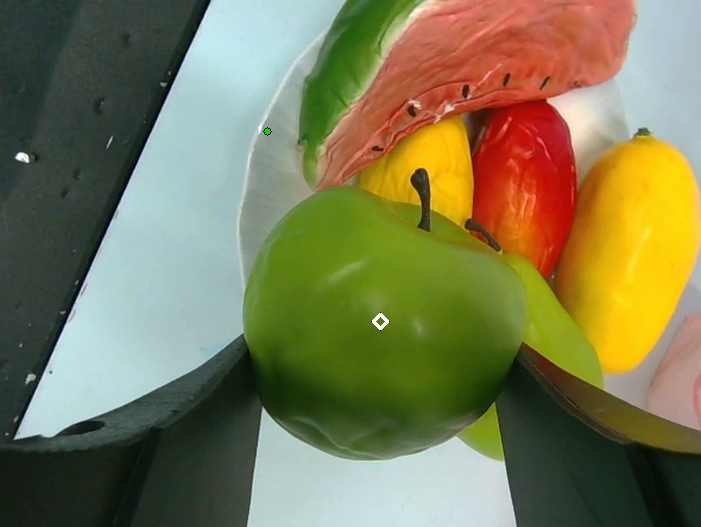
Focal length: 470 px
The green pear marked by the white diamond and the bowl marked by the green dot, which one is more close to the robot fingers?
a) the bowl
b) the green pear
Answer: b)
